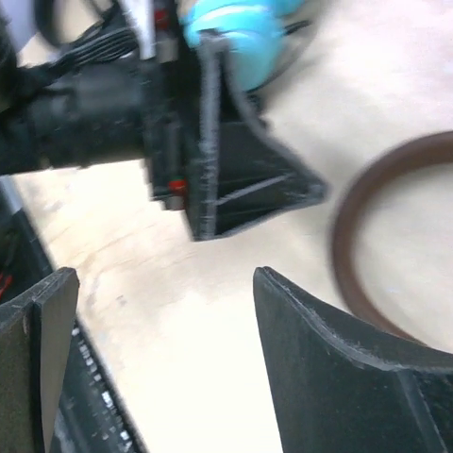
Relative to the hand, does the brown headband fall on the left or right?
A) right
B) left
A

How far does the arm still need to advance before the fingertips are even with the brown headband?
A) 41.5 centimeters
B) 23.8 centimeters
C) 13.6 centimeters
C

